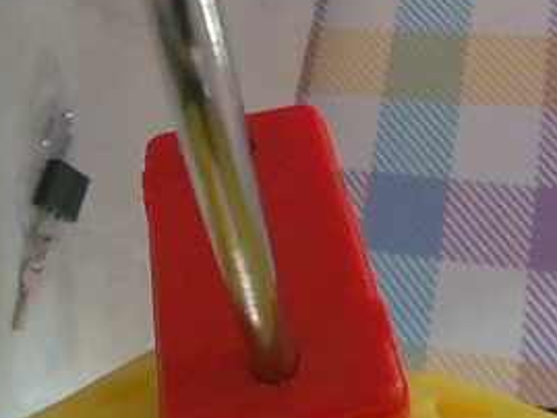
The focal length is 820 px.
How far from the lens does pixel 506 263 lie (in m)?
0.82

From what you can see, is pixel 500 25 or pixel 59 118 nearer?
pixel 59 118

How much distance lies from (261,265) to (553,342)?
77.3 centimetres

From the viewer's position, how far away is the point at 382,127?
905mm

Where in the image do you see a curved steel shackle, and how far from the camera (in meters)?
(191, 44), 0.057 meters

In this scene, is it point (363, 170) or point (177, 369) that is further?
point (363, 170)

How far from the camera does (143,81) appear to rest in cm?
56.0

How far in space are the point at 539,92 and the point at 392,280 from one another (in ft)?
0.84

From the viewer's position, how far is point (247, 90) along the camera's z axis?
0.73m

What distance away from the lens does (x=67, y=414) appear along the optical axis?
0.08 metres

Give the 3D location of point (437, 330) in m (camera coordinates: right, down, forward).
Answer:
(0.158, 0.118, 0.821)

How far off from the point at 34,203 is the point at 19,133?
0.04 m

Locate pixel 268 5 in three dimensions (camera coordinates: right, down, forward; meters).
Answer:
(-0.010, -0.194, 0.758)

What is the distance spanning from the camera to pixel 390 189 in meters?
0.88

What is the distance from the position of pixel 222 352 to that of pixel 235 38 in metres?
0.64

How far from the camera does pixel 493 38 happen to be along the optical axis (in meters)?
0.90

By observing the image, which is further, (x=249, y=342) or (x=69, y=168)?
(x=69, y=168)

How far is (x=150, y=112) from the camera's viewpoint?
575 mm
